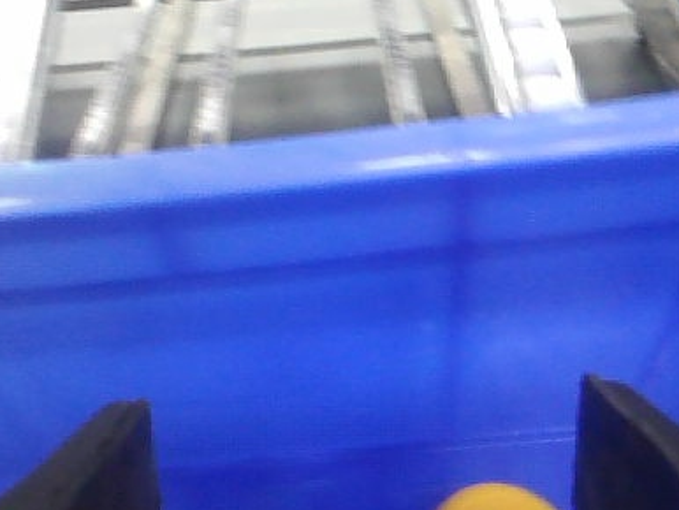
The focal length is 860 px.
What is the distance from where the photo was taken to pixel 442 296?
234 millimetres

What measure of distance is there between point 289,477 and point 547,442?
0.311 feet

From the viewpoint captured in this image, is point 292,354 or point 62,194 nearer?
point 62,194

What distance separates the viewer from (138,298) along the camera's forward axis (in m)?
0.224

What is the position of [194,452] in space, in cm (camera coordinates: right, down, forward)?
(-5.0, 6.8, 30.4)

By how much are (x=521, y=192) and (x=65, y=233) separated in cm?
10.5

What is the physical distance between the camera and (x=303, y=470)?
12.54 inches

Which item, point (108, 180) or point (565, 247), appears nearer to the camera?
point (108, 180)

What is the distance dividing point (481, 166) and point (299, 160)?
0.041 meters

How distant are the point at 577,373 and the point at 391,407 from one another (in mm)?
61

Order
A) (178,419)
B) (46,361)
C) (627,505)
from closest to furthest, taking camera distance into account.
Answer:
(627,505), (46,361), (178,419)

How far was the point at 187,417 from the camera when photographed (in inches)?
11.11

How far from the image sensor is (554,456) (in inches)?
12.48

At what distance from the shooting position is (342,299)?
0.232m

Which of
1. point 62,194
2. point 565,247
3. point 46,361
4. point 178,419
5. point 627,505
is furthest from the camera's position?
point 178,419

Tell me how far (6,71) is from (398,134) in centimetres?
33.2

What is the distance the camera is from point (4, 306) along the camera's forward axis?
22.2 centimetres

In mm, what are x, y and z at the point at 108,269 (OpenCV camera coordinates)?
(-56, 4, 213)

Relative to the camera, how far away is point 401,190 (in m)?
0.196

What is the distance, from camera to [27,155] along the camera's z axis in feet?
1.427

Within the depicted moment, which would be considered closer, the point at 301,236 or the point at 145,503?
the point at 145,503

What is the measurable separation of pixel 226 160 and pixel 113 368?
0.088m

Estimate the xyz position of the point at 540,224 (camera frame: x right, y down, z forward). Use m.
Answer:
(0.049, -0.008, 0.211)
